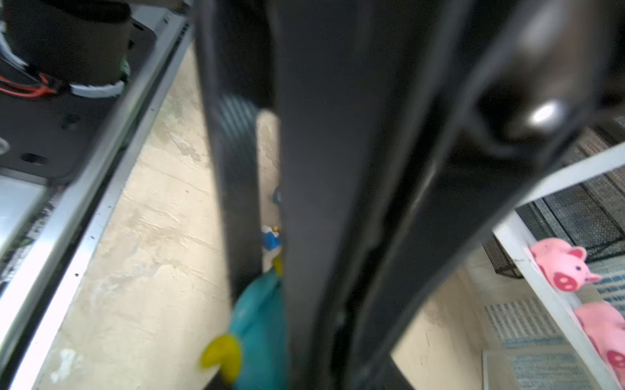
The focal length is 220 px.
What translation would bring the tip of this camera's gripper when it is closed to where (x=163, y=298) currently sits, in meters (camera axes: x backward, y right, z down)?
(-0.057, -0.099, 0.018)

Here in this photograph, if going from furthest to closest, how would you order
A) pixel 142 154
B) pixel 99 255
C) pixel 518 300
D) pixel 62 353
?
pixel 518 300, pixel 142 154, pixel 99 255, pixel 62 353

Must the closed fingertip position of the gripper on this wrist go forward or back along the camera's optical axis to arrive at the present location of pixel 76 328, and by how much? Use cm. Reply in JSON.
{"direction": "forward", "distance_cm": 2.8}

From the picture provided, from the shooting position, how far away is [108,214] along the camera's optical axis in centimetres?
15.6

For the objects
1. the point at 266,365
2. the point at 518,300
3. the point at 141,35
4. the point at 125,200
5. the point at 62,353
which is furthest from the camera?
the point at 518,300

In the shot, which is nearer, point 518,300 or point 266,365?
point 266,365

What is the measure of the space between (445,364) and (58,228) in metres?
0.451

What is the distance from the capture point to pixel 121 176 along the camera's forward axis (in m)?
0.172

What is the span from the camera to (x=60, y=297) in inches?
4.94

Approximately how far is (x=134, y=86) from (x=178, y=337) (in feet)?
0.698

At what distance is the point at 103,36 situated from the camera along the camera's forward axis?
0.507 feet

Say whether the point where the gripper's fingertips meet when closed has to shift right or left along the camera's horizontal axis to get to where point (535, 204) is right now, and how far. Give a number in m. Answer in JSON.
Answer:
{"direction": "right", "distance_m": 0.538}

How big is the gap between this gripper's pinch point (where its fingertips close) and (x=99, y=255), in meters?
0.143

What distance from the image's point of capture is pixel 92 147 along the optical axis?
6.48 inches

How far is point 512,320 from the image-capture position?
492 millimetres

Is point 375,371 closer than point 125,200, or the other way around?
point 375,371

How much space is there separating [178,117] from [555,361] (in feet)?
2.511

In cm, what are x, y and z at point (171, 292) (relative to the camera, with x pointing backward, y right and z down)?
(-15.6, -9.8, 6.7)

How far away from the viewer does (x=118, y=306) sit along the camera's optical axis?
13.6cm

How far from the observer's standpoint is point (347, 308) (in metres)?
0.033

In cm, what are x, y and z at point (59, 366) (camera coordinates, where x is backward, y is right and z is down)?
(-11.2, -12.8, 8.4)

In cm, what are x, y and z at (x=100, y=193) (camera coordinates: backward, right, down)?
(-16.0, -15.2, 0.1)

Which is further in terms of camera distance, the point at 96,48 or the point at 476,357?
the point at 476,357

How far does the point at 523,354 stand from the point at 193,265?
67.9 centimetres

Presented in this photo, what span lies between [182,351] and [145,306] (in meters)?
0.037

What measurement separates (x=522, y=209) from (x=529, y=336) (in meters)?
0.263

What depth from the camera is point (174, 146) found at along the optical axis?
0.210m
